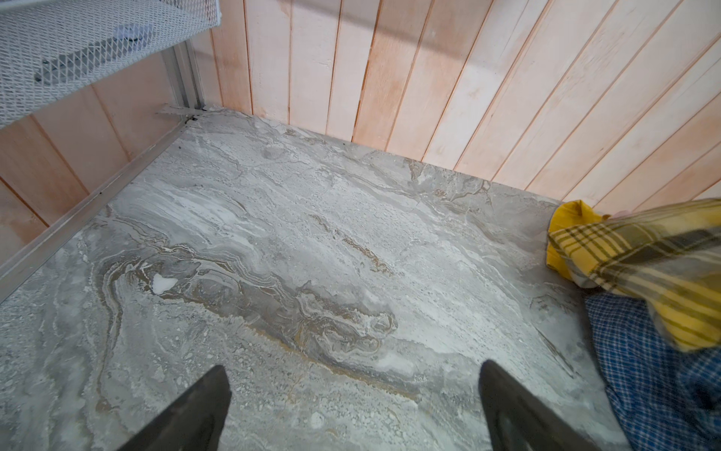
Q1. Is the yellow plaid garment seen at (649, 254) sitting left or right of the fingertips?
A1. From what I can see, right.

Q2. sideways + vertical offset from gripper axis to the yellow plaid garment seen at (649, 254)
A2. The gripper should go 31.6 centimeters to the right and 5.3 centimeters down.

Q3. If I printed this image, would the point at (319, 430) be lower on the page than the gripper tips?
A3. Yes.

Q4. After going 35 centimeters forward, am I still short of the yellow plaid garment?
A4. no

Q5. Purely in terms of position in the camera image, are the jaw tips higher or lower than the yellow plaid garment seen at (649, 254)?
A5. The jaw tips are lower in the camera image.

